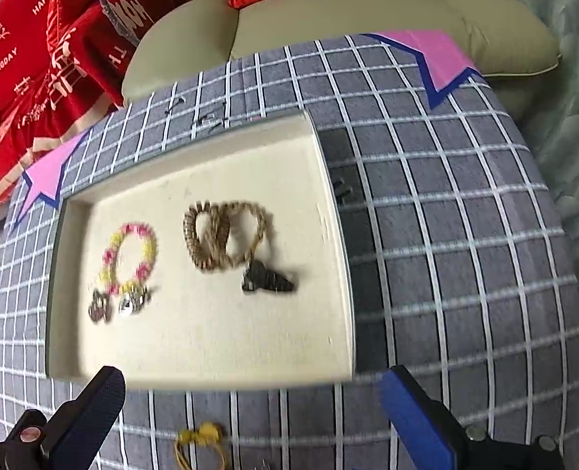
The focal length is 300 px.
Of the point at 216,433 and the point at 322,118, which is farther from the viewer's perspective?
the point at 322,118

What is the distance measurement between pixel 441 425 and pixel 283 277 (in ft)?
0.509

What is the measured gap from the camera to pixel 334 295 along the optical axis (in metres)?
0.211

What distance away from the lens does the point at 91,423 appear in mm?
65

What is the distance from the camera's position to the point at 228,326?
0.216m

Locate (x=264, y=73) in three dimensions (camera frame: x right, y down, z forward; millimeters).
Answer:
(-23, -191, 320)

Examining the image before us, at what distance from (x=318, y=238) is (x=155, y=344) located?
0.522 feet

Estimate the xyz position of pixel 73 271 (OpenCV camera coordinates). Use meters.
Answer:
(-0.238, 0.032, 0.274)

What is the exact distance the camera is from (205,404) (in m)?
0.199

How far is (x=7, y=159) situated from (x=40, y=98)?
0.282 meters

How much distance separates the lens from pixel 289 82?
1.000ft

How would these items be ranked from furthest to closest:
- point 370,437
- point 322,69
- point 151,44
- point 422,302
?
point 151,44
point 322,69
point 422,302
point 370,437

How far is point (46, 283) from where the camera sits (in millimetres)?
289

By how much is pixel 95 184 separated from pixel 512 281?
1.314 ft

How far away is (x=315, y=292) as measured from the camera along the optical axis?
0.214m

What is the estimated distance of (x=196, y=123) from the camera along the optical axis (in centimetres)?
31.0

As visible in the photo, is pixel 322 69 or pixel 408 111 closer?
pixel 408 111
